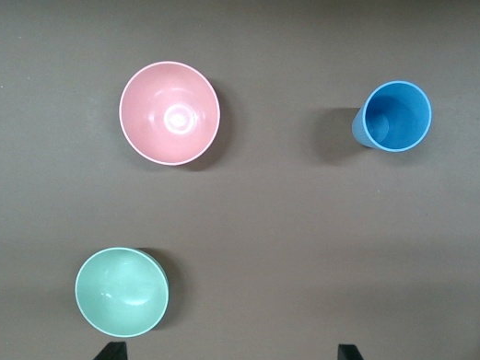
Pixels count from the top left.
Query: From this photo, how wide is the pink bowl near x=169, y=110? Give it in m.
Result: 0.133
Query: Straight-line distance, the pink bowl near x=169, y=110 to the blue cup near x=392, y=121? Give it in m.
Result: 0.321
